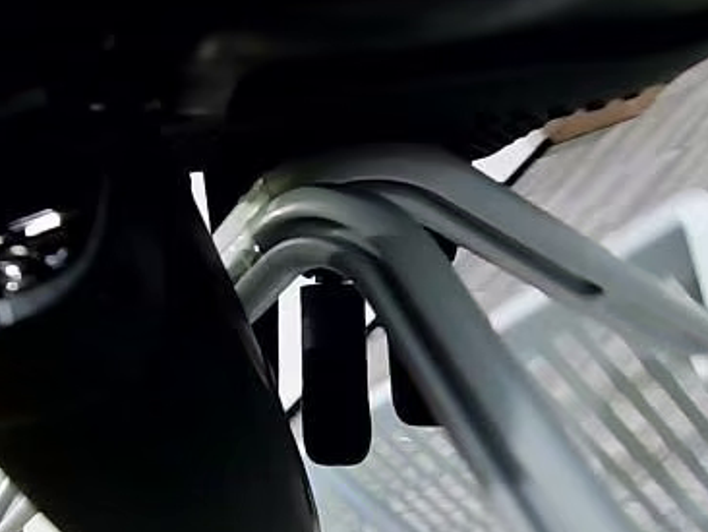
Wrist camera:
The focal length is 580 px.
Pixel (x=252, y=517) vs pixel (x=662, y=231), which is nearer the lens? pixel (x=252, y=517)
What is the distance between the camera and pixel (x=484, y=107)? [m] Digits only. 0.068
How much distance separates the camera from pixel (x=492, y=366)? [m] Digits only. 0.069
